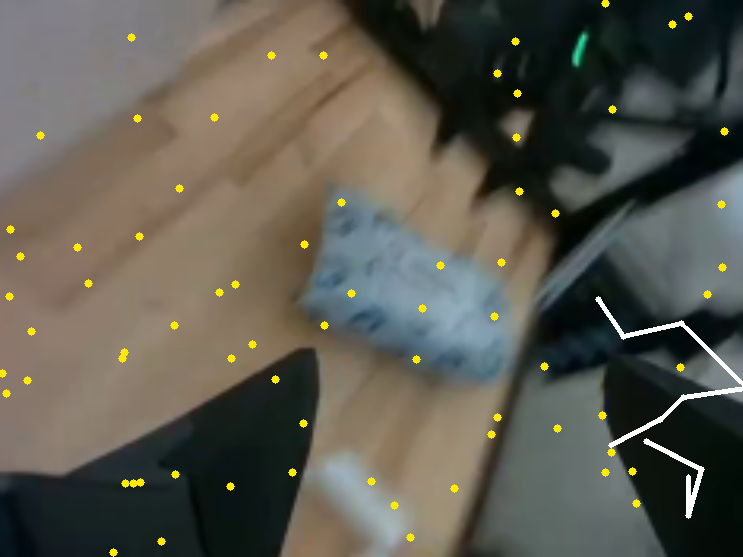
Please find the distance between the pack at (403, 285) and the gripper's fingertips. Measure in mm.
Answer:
279
